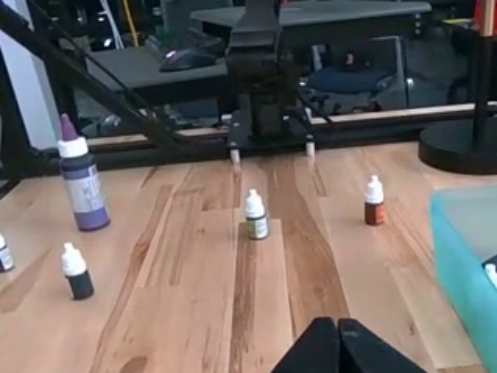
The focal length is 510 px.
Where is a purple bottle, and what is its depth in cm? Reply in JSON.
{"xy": [77, 164], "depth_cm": 51.7}
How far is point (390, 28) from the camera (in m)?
1.175
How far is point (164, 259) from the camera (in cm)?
48.0
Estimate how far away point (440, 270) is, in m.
0.398
